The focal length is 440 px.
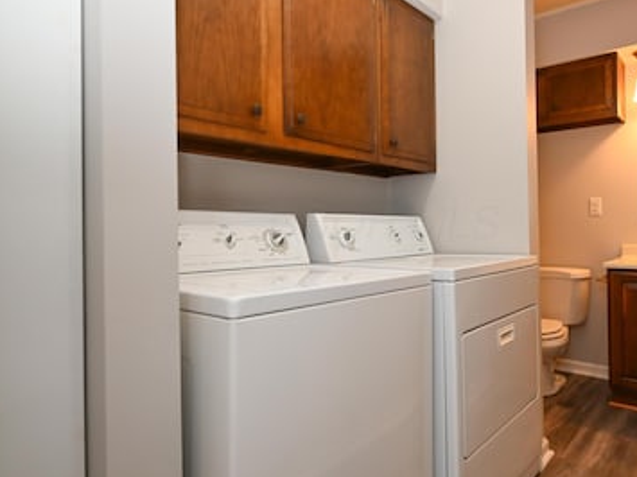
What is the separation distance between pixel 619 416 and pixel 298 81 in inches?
95.9

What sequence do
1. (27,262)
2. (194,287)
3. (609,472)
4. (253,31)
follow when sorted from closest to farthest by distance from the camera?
(27,262) → (194,287) → (253,31) → (609,472)

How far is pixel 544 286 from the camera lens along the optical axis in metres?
2.84

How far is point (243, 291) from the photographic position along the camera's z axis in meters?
0.99

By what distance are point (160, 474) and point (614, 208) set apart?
299cm

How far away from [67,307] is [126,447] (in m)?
0.27

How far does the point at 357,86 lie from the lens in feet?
5.79

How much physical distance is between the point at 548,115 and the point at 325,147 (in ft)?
6.40

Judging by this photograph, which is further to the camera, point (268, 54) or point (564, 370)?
point (564, 370)

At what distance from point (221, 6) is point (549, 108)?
2341mm

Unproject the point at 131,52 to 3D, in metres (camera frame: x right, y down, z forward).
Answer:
(-0.33, -0.34, 0.86)

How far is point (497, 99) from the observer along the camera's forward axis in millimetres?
1898

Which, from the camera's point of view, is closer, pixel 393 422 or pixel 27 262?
pixel 27 262

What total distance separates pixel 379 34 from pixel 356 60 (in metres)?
0.21

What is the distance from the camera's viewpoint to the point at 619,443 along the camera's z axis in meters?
2.01

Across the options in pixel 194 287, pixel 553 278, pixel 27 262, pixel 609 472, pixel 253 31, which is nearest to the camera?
pixel 27 262

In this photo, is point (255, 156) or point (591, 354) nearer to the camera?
point (255, 156)

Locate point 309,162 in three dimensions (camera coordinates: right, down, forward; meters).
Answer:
(-0.02, -0.34, 1.96)

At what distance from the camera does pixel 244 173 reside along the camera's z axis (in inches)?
71.0

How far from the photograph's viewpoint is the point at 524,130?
1828 millimetres

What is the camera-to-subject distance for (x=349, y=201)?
7.12ft

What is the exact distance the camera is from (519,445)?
1686mm

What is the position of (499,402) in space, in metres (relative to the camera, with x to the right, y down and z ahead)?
(0.67, 0.60, 1.56)
